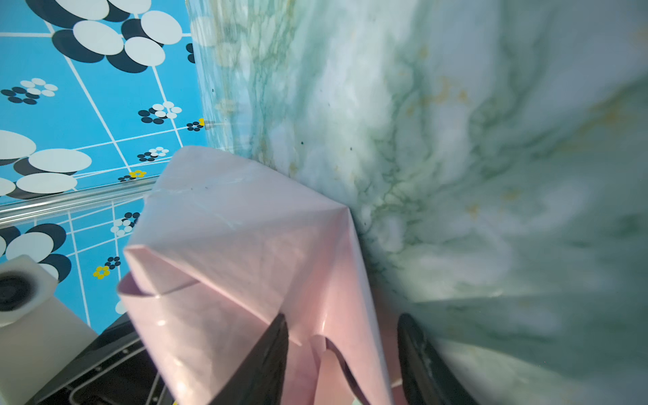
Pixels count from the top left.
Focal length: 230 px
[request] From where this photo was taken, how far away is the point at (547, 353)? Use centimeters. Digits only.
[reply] 5.4
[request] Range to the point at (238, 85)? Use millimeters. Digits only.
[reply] 215
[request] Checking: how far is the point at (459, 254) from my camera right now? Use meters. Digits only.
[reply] 0.067
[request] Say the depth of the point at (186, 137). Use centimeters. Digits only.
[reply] 62.4
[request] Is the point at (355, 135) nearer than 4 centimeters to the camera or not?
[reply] No
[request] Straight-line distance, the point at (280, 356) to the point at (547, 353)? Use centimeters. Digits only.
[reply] 7.8
